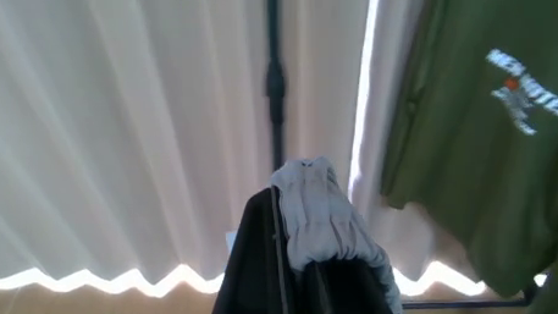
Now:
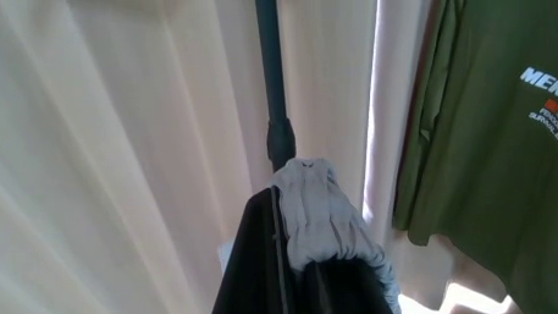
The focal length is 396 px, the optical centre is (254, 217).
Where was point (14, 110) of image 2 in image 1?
[67, 38]
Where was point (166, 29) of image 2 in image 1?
out of view
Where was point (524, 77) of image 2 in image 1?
[489, 57]
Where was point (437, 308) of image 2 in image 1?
[416, 279]
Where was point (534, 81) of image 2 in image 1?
[497, 61]
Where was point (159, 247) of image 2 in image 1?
[172, 180]
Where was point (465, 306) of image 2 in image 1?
[444, 282]
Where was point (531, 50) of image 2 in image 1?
[497, 33]
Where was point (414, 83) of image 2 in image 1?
[405, 56]
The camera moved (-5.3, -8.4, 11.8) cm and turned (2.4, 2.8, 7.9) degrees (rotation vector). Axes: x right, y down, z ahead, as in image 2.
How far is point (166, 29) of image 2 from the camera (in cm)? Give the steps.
In image 1: out of view, so can't triangulate
Estimated depth ≈ 55.2 cm
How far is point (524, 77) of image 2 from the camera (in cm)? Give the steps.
In image 1: (489, 57)
Lens distortion: too large to triangulate
Estimated depth ≈ 51.0 cm
